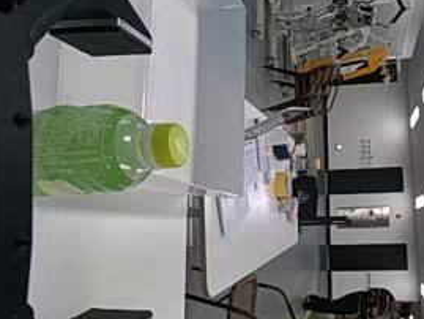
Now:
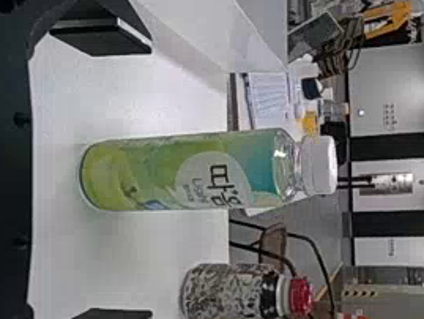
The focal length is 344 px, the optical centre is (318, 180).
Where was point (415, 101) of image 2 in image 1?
[391, 137]
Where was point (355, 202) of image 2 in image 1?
[333, 236]
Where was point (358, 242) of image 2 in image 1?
[335, 275]
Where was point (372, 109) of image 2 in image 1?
[350, 144]
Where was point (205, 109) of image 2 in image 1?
[164, 242]
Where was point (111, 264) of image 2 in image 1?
out of view
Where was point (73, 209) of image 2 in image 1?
out of view
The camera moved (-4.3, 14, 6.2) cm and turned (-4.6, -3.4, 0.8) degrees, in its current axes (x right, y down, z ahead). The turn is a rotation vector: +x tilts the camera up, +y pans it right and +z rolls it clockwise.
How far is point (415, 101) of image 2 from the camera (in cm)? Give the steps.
Same point in image 1: (391, 137)
Lens distortion: small
Without the rotation = (391, 137) rotated by (4.6, 3.4, -0.8) degrees = (413, 107)
Shift in y = 107 - 101 = 6 px, too small to triangulate
Estimated depth: about 844.2 cm
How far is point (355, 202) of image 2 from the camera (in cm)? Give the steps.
Same point in image 1: (333, 236)
Lens distortion: small
Without the rotation = (333, 236) rotated by (4.6, 3.4, -0.8) degrees = (354, 208)
Shift in y = 208 - 202 = 6 px, too small to triangulate
Estimated depth: about 878.6 cm
